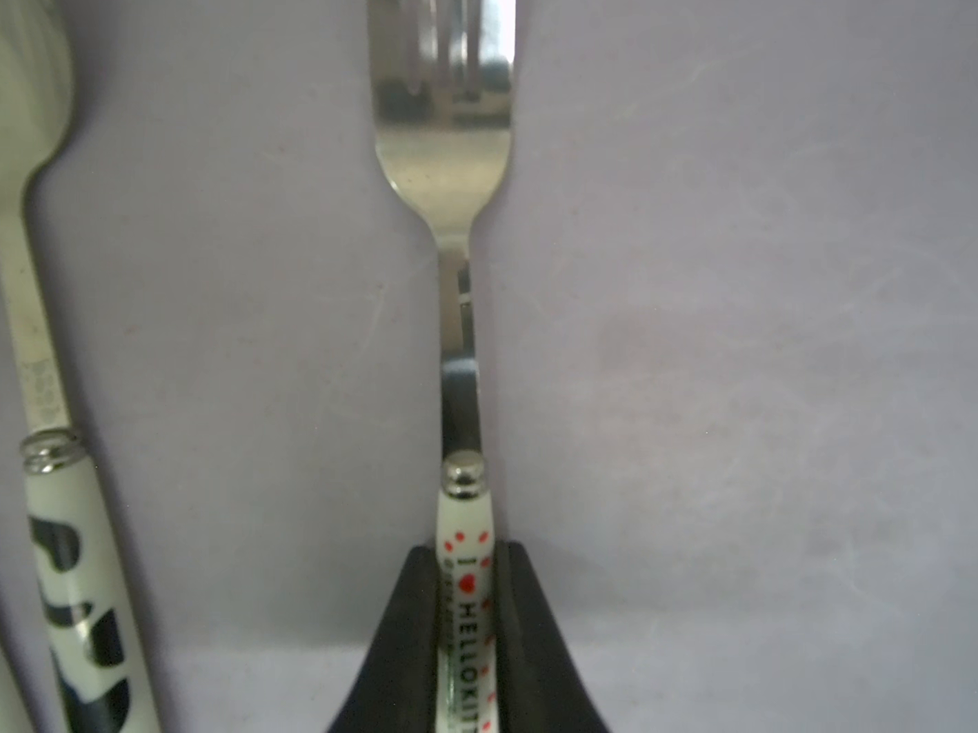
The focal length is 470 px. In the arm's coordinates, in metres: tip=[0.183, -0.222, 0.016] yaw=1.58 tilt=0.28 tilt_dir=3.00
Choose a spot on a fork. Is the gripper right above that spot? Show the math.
Fork: at (443, 107)
Going straight down, the gripper lands at: (467, 572)
Error right in the image ≈ -0.003 m
Error up in the image ≈ 0.083 m
Image right, in the arm's axes = (cos(yaw), sin(yaw)) = (cos(1.58), sin(1.58)) = (-0.009, 1.000)
Image up, in the arm's axes = (-sin(yaw), cos(yaw)) = (-1.000, -0.009)
Move = error right × image right + error up × image up = -0.003 × (-0.009, 1.000) + 0.083 × (-1.000, -0.009) = (-0.083, -0.004) m
Goal = tip + move = (0.183, -0.222) + (-0.083, -0.004) = (0.100, -0.226) m
Length of the move = √((-0.083)² + (-0.004)²) = 0.083 m
Lined up (within 0.02 m)? 0.083 ≥ 0.02, so no
